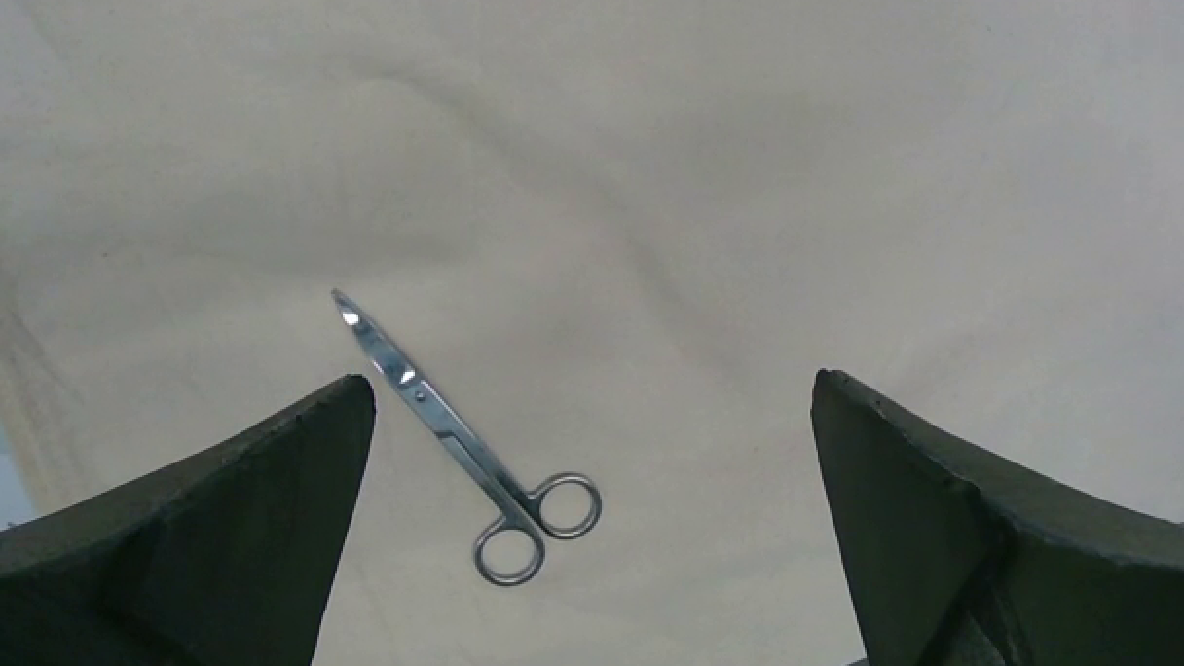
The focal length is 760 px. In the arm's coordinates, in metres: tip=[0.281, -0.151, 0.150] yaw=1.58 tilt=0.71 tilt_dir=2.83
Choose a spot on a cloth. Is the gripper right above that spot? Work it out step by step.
Cloth: at (665, 119)
Going straight down, the gripper lands at: (512, 261)
Offset right in the image ≈ 0.057 m
Offset up in the image ≈ 0.051 m
Image right, in the arm's axes = (cos(yaw), sin(yaw)) = (cos(1.58), sin(1.58)) = (-0.009, 1.000)
Image up, in the arm's axes = (-sin(yaw), cos(yaw)) = (-1.000, -0.009)
Move = offset right * image right + offset up * image up = 0.057 * (-0.009, 1.000) + 0.051 * (-1.000, -0.009) = (-0.052, 0.057) m
New position = tip + move = (0.281, -0.151) + (-0.052, 0.057) = (0.229, -0.094) m
Length of the move = sqrt((-0.052)^2 + 0.057^2) = 0.077 m
Lined up (within 0.02 m)? 0.077 >= 0.02, so no
